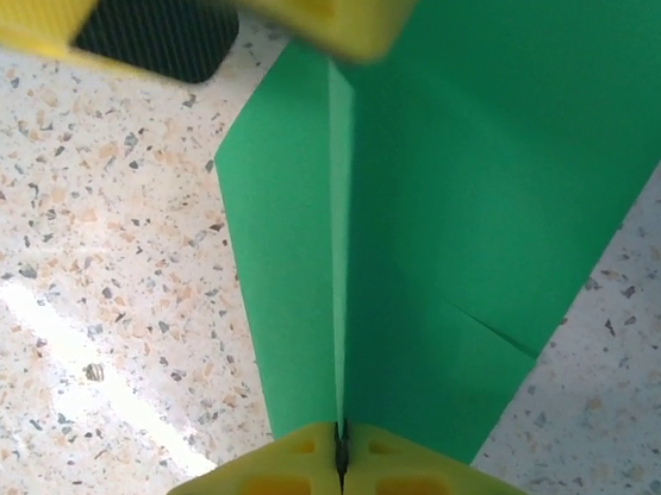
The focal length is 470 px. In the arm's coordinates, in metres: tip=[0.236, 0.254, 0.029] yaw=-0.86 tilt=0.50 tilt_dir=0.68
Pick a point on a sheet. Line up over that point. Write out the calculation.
Sheet: at (490, 163)
Going straight down, the gripper lands at: (341, 424)
Offset right in the picture ~ 0.036 m
Offset up in the picture ~ 0.062 m
Picture right, in the arm's axes = (cos(yaw), sin(yaw)) = (cos(-0.86), sin(-0.86)) = (0.652, -0.758)
Picture up, in the arm's axes = (-sin(yaw), cos(yaw)) = (0.758, 0.652)
Move = offset right * picture right + offset up * picture up = 0.036 * (0.652, -0.758) + 0.062 * (0.758, 0.652) = (0.070, 0.013) m
Goal = tip + move = (0.236, 0.254) + (0.070, 0.013) = (0.306, 0.267) m
Distance to move = sqrt(0.070**2 + 0.013**2) = 0.071 m
Lined up before moving (within 0.02 m)? 0.071 >= 0.02, so no
